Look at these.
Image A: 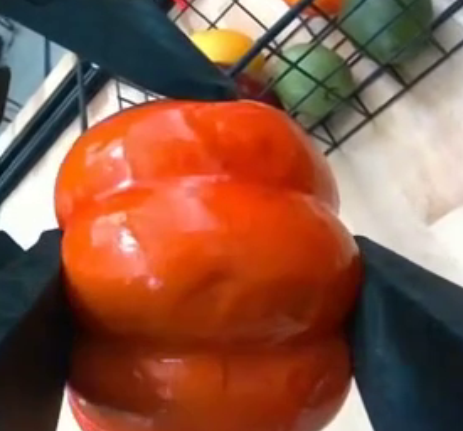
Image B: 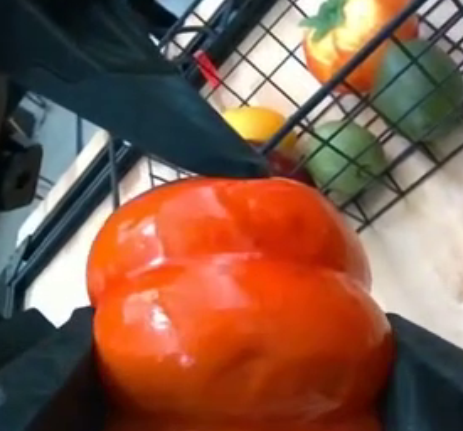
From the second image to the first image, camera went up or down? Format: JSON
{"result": "down"}
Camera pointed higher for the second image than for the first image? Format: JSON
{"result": "yes"}
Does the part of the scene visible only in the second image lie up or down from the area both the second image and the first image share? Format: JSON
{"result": "up"}
